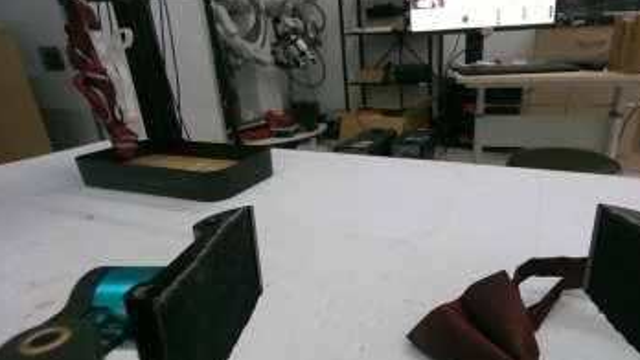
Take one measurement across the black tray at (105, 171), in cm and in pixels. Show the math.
Real span ≈ 20.4 cm
Edge pixels: (77, 165), (270, 175)
Span in the image = √((270 − 77)² + (175 − 165)²) = 193 px
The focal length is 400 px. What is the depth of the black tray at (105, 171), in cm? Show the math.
Depth = focal length × real span ÷ span in the image = 400 × 20.4 ÷ 193 = 42.3 cm
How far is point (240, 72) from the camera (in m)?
2.936
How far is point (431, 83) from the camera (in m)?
2.981
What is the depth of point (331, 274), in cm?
25.2
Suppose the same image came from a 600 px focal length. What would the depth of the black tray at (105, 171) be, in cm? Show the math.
Depth = focal length × real span ÷ span in the image = 600 × 20.4 ÷ 193 = 63.4 cm
